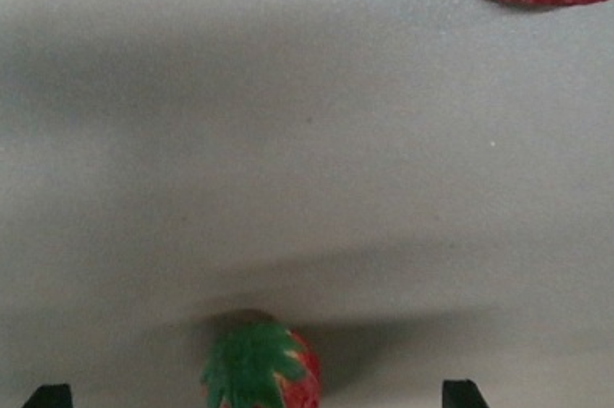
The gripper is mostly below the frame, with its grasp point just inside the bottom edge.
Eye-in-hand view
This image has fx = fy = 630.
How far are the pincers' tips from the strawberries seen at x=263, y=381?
Around 0.8 cm.
